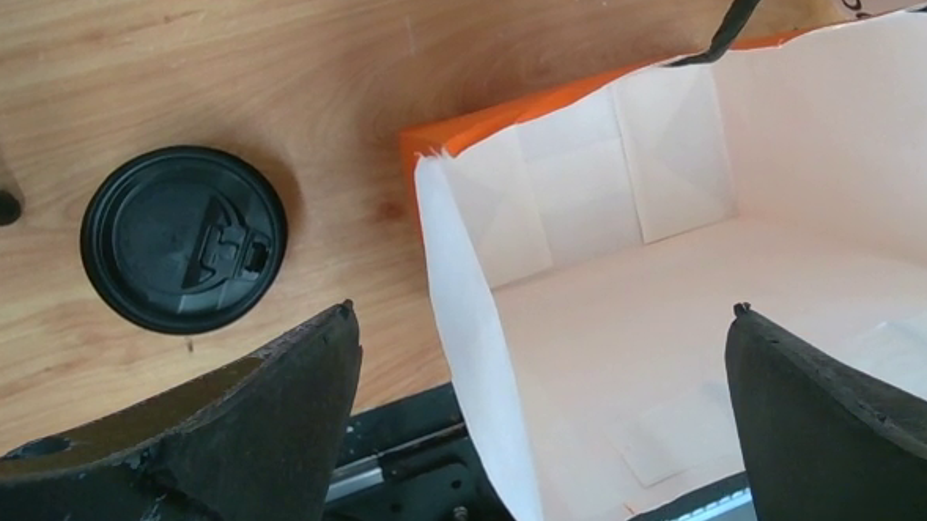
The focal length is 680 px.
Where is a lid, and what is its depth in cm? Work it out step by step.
Position in the image: (186, 219)
Edges: (184, 147), (184, 332)
Span in the image = 332 - 147 = 185 px
True span ≈ 9.4 cm
Distance from the camera = focal length * true span / span in the image = 680 * 9.4 / 185 = 34.6 cm
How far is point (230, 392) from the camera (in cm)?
9.1
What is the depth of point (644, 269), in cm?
39.8
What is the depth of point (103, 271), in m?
0.329
